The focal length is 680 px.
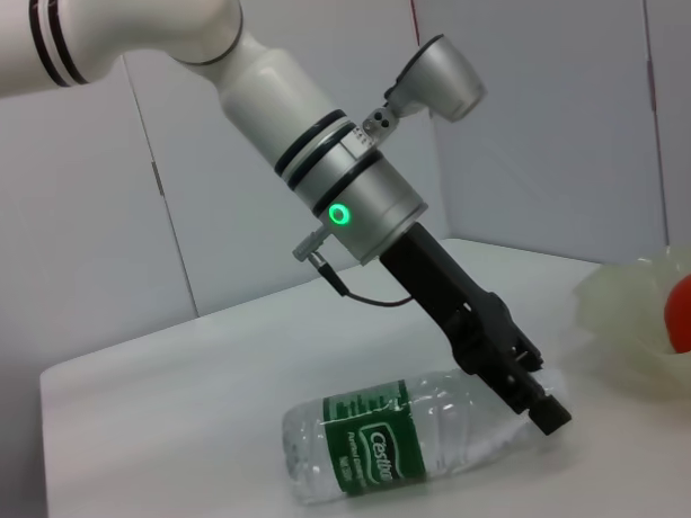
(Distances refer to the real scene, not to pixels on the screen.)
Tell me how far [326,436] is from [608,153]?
1.555 ft

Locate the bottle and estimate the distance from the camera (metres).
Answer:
(392, 454), 0.409 metres

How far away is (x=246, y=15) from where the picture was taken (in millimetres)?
861

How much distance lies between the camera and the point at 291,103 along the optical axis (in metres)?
0.407

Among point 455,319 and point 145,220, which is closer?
point 455,319

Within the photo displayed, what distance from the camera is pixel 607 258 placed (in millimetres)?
767

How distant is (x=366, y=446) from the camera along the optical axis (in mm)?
408

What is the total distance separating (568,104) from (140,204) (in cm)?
51.6

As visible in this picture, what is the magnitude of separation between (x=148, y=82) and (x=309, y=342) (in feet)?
1.228

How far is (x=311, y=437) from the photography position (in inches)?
16.53

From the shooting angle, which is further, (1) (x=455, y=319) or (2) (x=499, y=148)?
(2) (x=499, y=148)

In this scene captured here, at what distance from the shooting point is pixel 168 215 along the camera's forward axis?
0.861 m

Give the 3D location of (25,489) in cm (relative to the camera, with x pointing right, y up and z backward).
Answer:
(-38.1, -27.5, -82.3)

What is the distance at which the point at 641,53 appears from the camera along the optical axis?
2.124 ft

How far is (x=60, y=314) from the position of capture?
32.35 inches

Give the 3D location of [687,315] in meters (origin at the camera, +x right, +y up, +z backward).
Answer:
(0.242, -0.040, -0.486)

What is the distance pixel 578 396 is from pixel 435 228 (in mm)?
574

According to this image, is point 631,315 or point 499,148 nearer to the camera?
point 631,315
